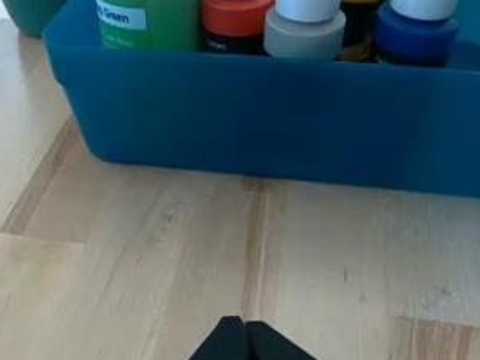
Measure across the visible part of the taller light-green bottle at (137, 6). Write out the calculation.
True size ~ 4.4 cm
Edge pixels: (98, 6), (198, 6)
Size in the image = 198 - 98 = 100 px
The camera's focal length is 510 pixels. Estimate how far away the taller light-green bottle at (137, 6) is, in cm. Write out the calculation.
Distance = focal length * true size / size in the image = 510 * 4.4 / 100 = 22.4 cm
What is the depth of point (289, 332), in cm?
20.2
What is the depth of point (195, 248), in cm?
23.3
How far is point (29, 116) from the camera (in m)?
0.307
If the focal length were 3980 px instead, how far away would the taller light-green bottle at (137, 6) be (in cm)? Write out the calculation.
Distance = focal length * true size / size in the image = 3980 * 4.4 / 100 = 175.1 cm
